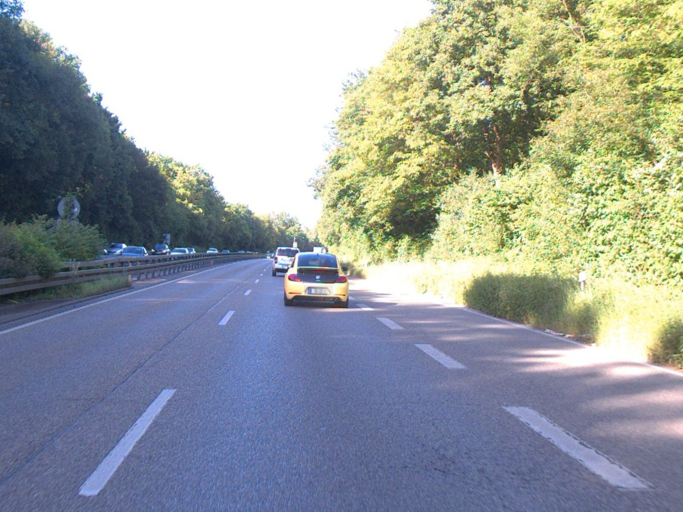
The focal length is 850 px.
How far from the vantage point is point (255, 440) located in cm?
688

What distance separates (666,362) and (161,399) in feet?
26.2

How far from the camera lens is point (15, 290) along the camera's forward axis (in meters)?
17.5

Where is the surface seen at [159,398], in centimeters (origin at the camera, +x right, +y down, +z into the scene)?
(-185, 138, 863)

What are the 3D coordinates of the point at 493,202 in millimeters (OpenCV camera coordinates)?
(7511, -2519, 42650)

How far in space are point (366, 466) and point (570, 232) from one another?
22861mm

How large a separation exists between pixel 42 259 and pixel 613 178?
1530cm

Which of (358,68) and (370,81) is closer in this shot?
(370,81)

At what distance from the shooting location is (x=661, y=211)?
2207cm

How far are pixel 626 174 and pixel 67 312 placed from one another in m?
15.3

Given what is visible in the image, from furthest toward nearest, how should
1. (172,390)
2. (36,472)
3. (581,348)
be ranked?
(581,348) > (172,390) > (36,472)

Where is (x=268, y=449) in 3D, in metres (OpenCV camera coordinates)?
(-0.56, 1.42, 6.58)

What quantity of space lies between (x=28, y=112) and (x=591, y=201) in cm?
4474

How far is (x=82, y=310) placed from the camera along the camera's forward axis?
1908 centimetres

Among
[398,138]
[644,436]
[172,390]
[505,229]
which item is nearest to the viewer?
[644,436]

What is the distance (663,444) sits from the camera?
718 centimetres

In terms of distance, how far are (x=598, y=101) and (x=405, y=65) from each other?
2585 centimetres

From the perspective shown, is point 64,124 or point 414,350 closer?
point 414,350

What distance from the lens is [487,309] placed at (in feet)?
78.9

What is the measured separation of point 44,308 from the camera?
18765 millimetres

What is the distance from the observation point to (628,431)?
24.9 ft

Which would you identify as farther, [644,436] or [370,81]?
[370,81]

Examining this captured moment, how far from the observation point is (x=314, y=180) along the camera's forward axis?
76.2 metres
